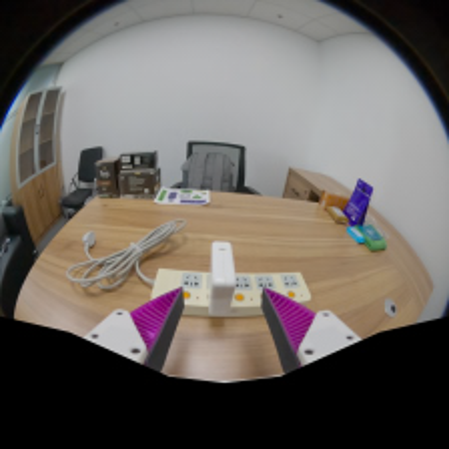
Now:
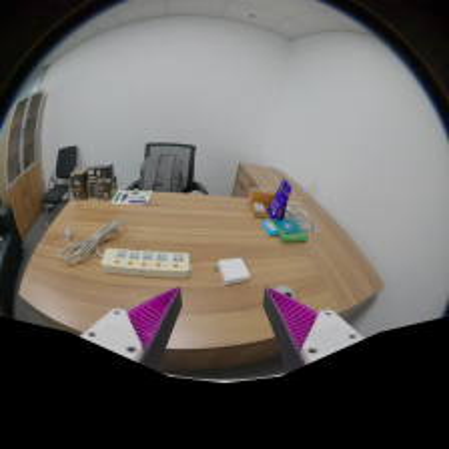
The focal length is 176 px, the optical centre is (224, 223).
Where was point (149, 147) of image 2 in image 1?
[191, 145]
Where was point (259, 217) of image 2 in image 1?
[341, 223]
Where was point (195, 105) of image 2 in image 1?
[236, 104]
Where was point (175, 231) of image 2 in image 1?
[259, 241]
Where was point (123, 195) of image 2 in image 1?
[170, 193]
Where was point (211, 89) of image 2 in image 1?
[251, 88]
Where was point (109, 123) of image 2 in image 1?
[139, 122]
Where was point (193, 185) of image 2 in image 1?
[245, 189]
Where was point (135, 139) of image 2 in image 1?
[170, 140]
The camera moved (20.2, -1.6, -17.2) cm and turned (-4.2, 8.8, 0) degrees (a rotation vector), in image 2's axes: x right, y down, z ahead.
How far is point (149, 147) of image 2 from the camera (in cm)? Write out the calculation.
In image 1: (191, 145)
Lens distortion: too large to triangulate
Depth ≈ 119.6 cm
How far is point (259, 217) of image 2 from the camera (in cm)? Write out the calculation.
In image 1: (341, 223)
Lens distortion: too large to triangulate
Depth ≈ 83.0 cm
